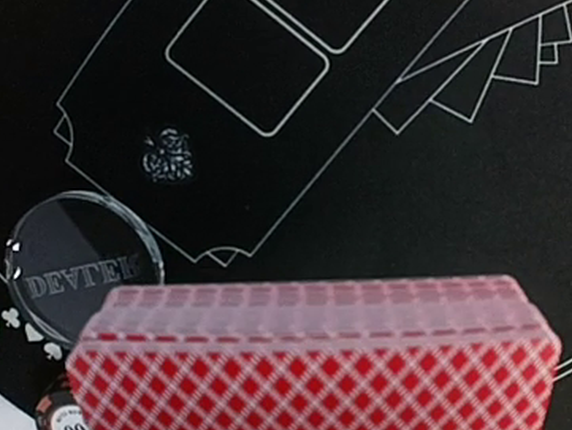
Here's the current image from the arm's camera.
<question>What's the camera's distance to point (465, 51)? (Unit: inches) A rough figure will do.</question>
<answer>About 7 in</answer>
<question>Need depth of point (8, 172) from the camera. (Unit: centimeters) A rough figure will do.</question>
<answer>About 18 cm</answer>
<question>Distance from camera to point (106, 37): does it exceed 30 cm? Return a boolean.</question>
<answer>False</answer>
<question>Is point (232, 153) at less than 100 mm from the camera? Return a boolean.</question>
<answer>False</answer>
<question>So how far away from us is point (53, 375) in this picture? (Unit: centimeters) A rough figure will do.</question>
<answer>About 20 cm</answer>
